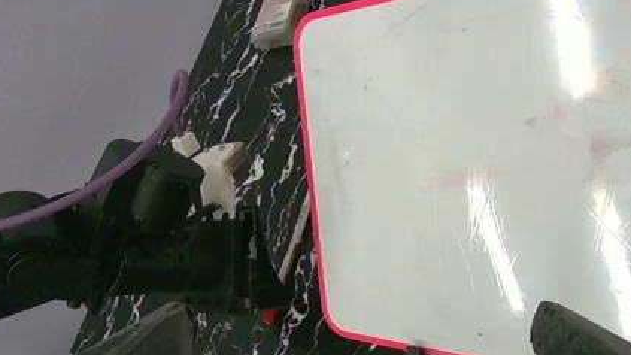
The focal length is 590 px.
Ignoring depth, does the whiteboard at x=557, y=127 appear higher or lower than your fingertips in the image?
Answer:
higher
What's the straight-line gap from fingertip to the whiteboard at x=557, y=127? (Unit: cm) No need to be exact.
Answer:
27 centimeters
